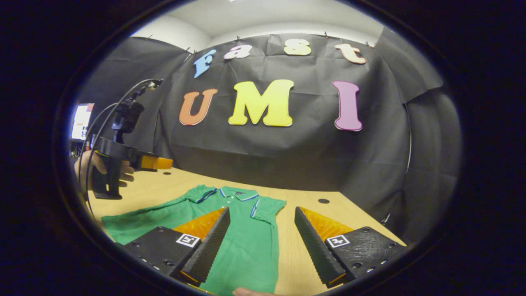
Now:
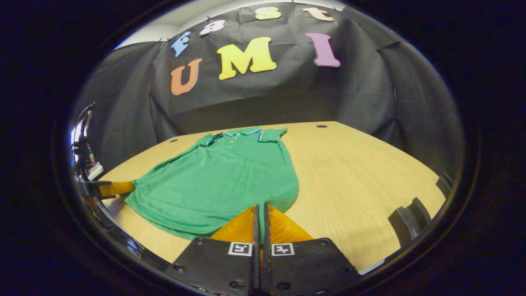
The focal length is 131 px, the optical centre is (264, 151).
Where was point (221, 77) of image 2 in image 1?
[231, 121]
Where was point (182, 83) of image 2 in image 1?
[191, 113]
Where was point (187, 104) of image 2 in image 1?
[189, 139]
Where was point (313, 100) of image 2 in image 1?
[322, 168]
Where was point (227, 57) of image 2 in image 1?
[242, 97]
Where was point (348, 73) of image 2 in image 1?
[367, 137]
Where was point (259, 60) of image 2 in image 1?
[275, 111]
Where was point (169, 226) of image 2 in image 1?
out of view
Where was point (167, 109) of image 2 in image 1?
[170, 136]
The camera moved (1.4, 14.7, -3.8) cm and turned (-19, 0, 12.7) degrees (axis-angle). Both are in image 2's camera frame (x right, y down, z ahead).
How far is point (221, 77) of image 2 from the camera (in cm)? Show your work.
Match in image 1: (231, 121)
Lens distortion: too large to triangulate
Depth by eye ≈ 63.7 cm
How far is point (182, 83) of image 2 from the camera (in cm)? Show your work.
Match in image 1: (191, 113)
Lens distortion: too large to triangulate
Depth by eye ≈ 68.0 cm
